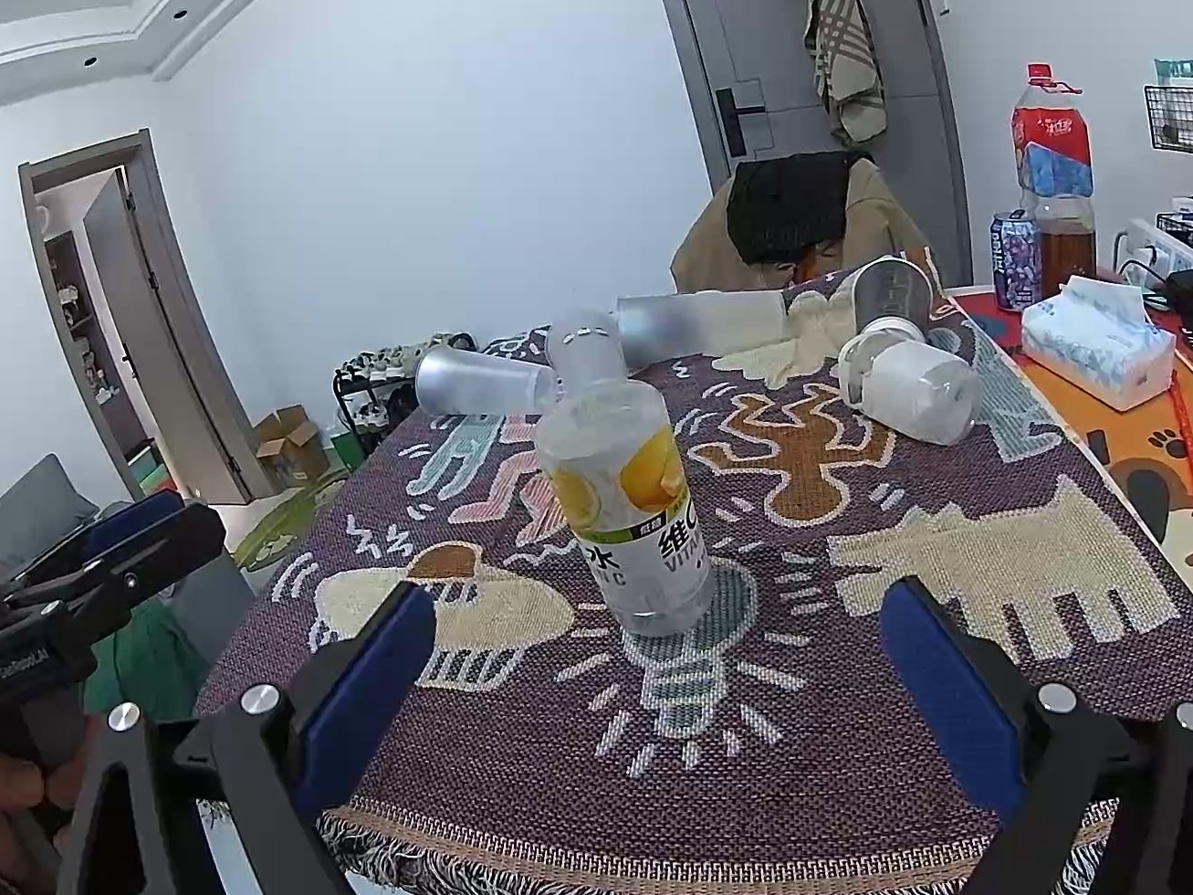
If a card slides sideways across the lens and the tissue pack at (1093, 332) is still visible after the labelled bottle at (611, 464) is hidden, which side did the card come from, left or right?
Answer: left
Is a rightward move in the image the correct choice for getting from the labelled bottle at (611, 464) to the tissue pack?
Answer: yes
